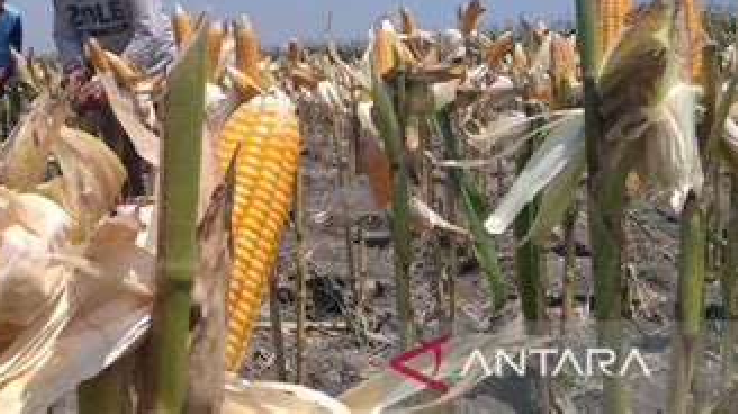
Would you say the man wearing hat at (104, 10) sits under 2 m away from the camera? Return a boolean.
false
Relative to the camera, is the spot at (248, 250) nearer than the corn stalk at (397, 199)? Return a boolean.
true
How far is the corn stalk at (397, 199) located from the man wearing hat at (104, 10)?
Estimated: 2.32 m.
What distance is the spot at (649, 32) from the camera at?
Approximately 1.88 m.
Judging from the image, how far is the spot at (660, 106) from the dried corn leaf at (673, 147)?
It's about 0.05 m.
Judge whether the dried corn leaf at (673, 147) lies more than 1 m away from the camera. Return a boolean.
true
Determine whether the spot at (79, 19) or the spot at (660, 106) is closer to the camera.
It's the spot at (660, 106).
